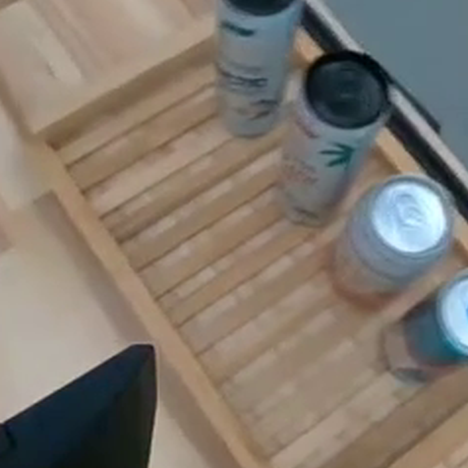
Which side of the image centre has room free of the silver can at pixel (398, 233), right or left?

Left.

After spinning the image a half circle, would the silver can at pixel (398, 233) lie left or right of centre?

Left.

